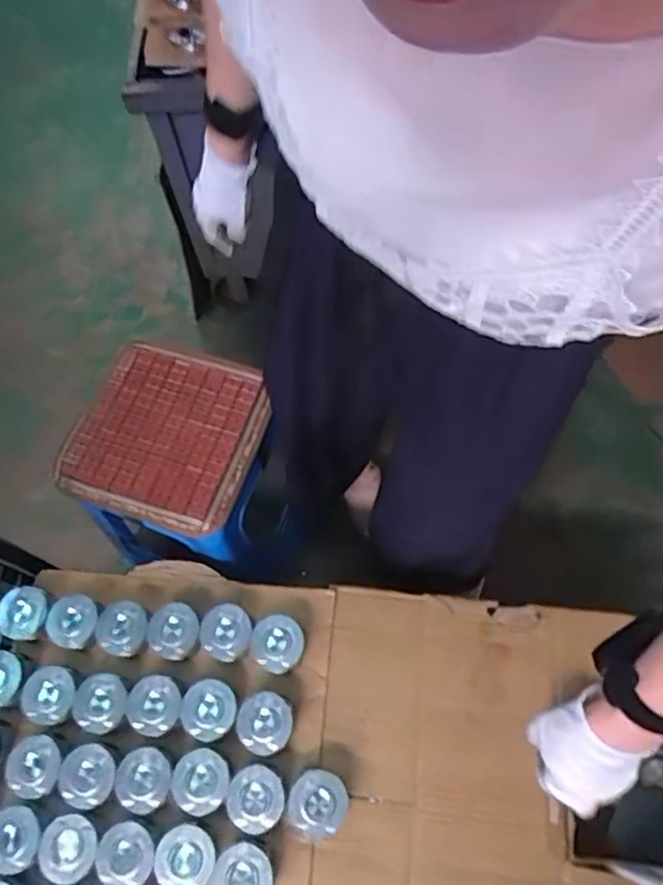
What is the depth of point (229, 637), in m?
0.91
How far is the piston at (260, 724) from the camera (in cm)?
87.7
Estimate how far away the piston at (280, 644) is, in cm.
92.2
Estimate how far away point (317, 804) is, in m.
0.81
